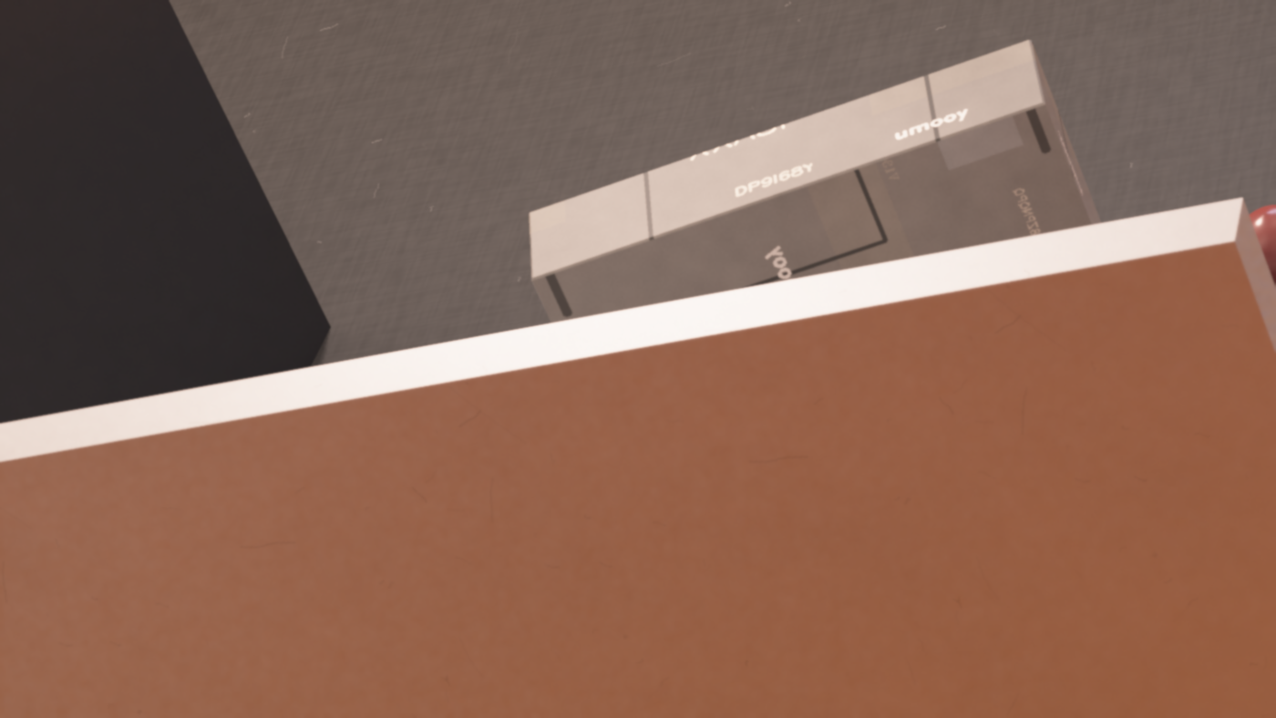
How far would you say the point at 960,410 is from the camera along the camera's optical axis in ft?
4.501

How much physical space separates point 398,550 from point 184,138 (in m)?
0.973

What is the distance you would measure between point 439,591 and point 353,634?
0.035m

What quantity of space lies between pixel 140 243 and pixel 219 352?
0.082 meters

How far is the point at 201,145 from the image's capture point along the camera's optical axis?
2411 mm

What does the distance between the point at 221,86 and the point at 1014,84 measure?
973 mm

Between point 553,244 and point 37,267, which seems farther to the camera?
point 37,267

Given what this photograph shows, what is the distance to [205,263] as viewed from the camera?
7.873ft

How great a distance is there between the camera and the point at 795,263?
1.887 m

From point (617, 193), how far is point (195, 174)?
1.743 ft

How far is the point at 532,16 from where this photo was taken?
2696 millimetres

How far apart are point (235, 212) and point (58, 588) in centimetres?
95.5

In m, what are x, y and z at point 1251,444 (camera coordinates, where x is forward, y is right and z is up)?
(1.358, 0.171, -0.024)

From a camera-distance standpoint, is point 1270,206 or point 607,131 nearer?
point 1270,206

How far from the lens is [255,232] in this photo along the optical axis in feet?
8.033

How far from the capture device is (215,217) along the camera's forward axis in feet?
7.921

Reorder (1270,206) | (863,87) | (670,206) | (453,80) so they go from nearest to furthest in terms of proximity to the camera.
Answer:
(670,206) < (1270,206) < (863,87) < (453,80)

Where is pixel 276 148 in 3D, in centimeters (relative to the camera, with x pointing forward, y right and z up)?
(268.3, -19.9, 11.6)

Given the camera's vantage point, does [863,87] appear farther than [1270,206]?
Yes

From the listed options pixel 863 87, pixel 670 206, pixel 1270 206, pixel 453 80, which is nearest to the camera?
pixel 670 206

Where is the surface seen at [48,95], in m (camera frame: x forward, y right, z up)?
(2.288, -0.276, 0.124)

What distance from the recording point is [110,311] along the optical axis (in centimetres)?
231.4

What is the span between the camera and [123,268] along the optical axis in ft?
7.642
